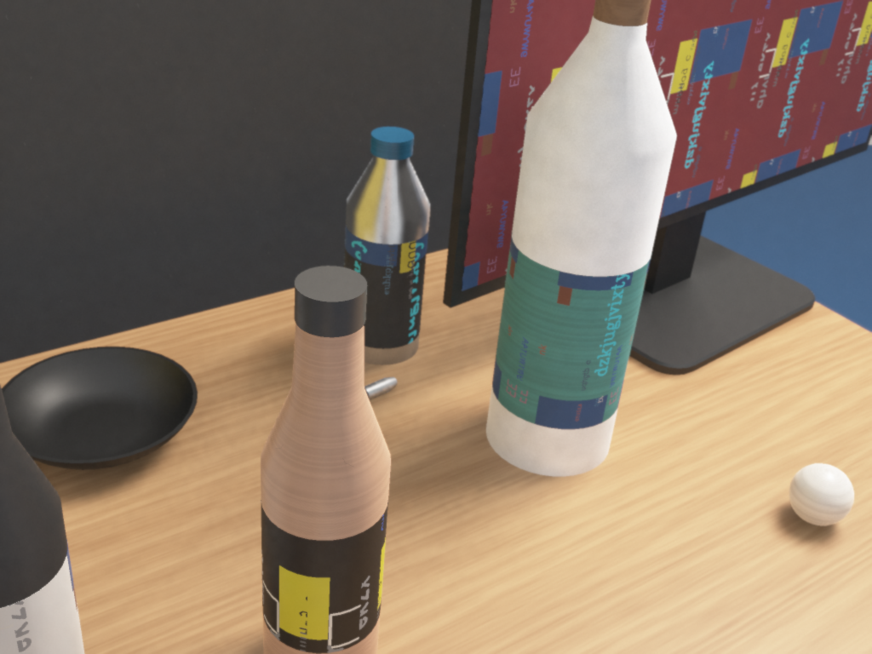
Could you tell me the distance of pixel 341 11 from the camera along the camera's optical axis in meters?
0.95

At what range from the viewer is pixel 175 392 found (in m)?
0.71

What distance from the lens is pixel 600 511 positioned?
661 mm

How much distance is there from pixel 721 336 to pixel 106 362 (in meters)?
0.48

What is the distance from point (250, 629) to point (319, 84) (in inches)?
22.59

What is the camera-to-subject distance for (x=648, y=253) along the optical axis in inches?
24.44

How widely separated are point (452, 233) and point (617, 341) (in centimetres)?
12.9

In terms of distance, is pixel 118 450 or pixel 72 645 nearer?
pixel 72 645

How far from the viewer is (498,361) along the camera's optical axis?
26.75 inches

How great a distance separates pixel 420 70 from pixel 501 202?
0.40m

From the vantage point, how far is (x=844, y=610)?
1.979 ft

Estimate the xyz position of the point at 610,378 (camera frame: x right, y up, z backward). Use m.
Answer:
(0.113, -0.033, -0.656)

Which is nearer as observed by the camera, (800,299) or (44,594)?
(44,594)

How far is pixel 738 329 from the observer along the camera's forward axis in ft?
2.80

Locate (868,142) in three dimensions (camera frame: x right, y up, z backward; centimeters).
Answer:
(43.3, 18.5, -102.0)

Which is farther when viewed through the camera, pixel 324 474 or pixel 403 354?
pixel 403 354

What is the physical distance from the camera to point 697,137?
2.647 ft
